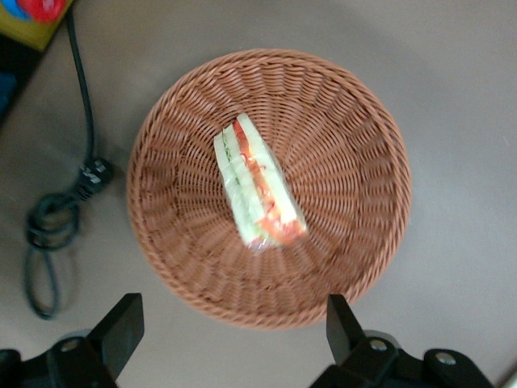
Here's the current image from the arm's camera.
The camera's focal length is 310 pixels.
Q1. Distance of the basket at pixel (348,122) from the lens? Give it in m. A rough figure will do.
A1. Estimated at 0.34 m.

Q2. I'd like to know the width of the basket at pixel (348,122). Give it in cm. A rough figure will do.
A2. I'd estimate 29 cm.

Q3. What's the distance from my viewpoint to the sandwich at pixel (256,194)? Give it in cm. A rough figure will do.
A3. Approximately 27 cm.

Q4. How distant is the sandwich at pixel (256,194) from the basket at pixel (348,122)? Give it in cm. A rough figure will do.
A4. Somewhere around 14 cm.

